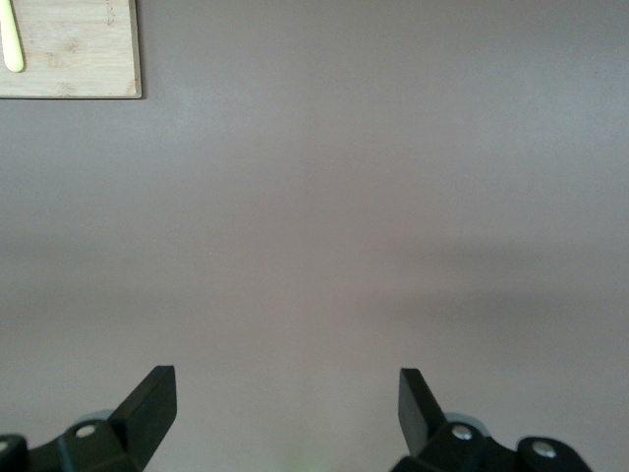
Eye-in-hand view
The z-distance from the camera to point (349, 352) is 60 cm.
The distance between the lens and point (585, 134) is 52 cm.
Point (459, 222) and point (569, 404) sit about 36 cm from each other.
